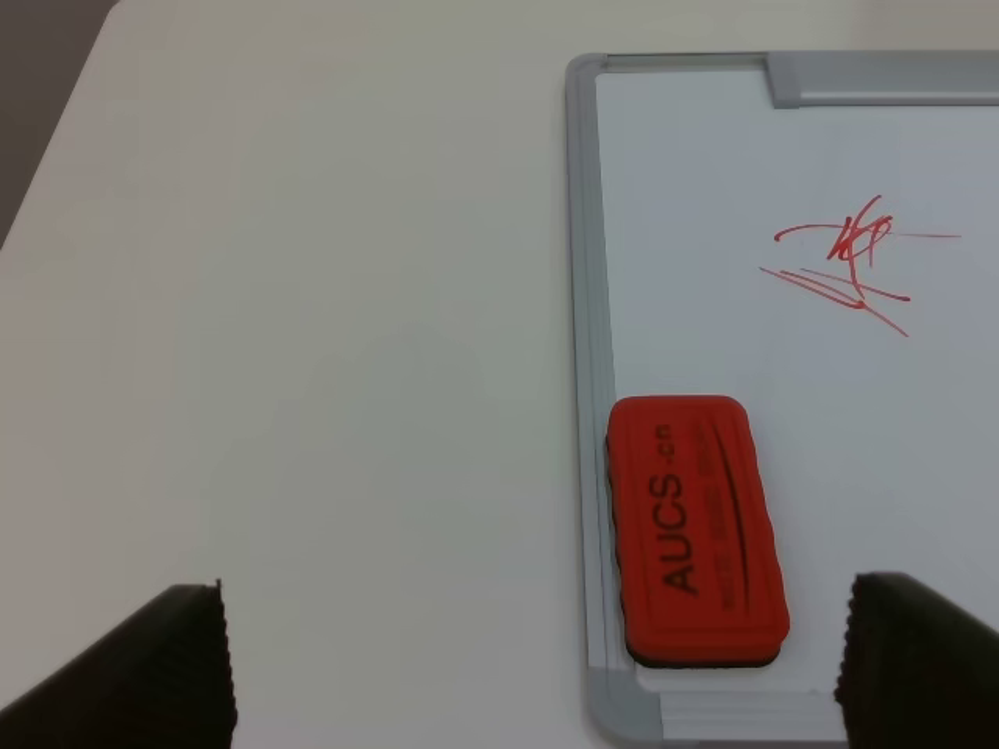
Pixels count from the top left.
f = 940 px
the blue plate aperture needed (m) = not in the image
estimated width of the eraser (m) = 0.055
